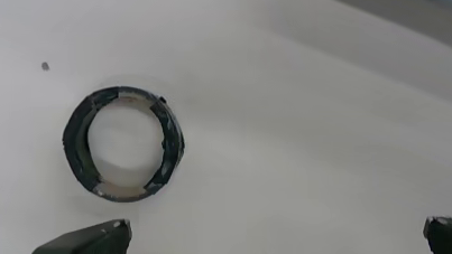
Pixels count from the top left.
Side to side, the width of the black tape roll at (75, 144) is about 4.4cm.
